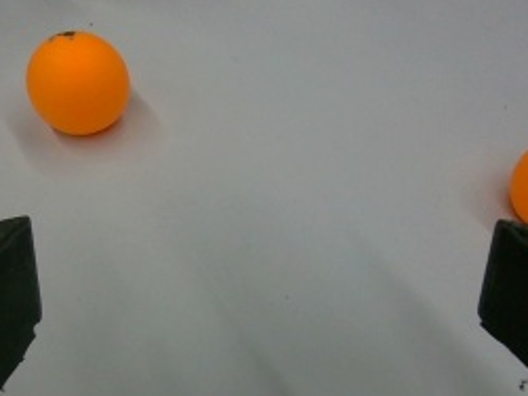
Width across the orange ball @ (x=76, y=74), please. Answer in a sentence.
I'd estimate 3.7 centimeters.
